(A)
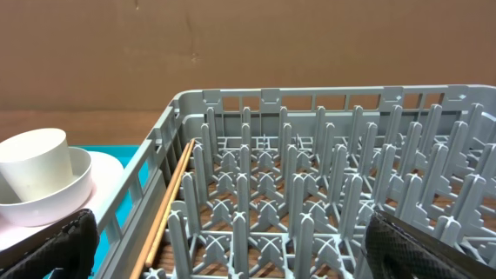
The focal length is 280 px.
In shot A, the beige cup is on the left.
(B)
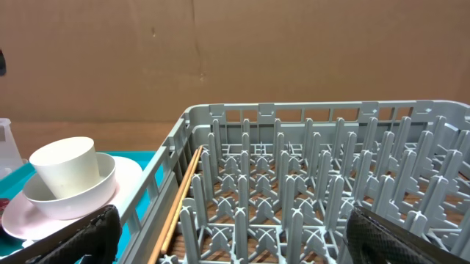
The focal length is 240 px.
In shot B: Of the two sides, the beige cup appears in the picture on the left.
